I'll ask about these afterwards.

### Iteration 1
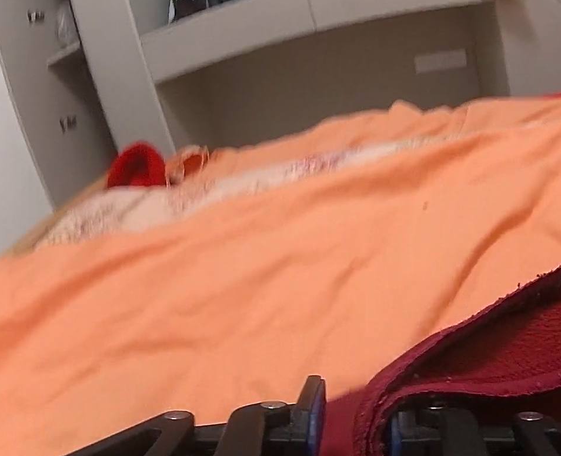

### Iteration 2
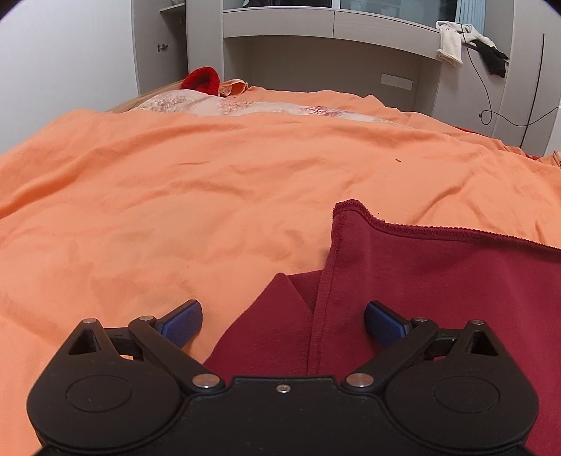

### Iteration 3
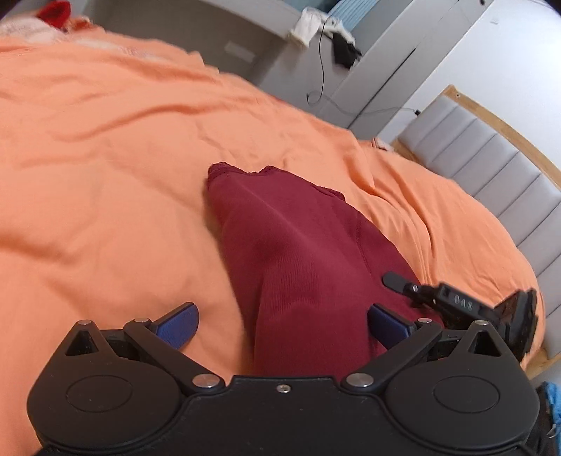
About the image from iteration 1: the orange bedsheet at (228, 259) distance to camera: 372 mm.
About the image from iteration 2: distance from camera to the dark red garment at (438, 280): 167 mm.
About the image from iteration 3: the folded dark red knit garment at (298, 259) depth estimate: 166 mm.
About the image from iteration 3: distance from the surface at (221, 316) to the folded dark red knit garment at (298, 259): 61 mm.
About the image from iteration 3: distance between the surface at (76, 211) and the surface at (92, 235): 24 mm.
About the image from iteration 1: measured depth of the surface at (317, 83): 2110 mm.
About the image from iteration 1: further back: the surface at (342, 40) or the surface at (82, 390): The surface at (342, 40).
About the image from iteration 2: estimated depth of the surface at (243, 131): 334 mm.
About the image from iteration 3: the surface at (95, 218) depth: 140 mm.
